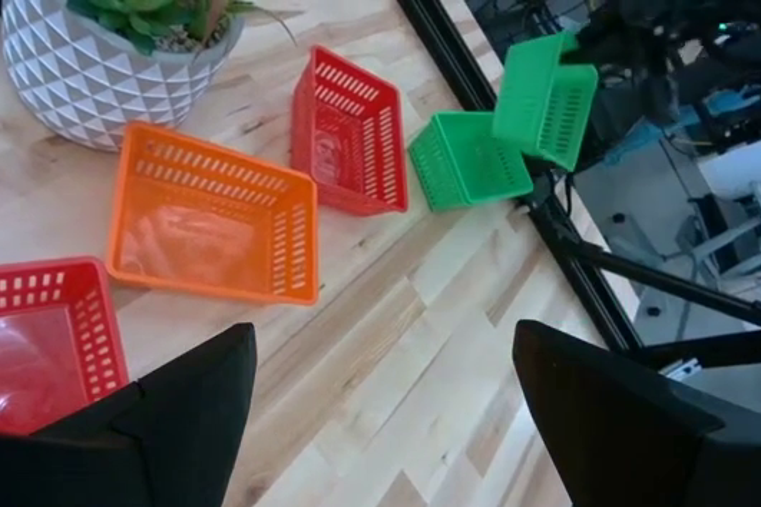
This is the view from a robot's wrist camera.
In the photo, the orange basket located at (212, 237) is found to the left of the gripper.
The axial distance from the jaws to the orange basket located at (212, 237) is 27.8 cm.
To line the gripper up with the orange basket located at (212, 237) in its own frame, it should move 12.0 cm left and 5.8 cm down.
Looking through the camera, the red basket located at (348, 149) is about 52.6 cm away.
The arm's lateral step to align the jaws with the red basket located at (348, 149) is 0.4 cm left.
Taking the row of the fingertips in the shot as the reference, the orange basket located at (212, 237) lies above it.
